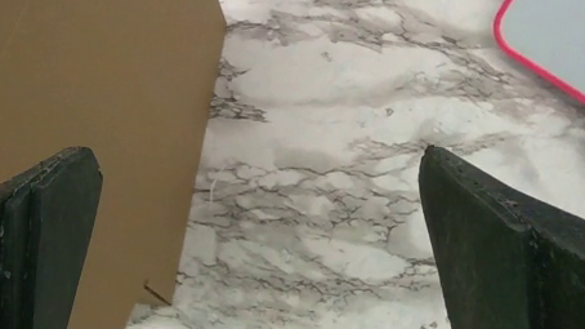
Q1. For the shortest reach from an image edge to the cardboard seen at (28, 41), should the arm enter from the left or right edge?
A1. left

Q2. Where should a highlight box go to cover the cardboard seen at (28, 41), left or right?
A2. left

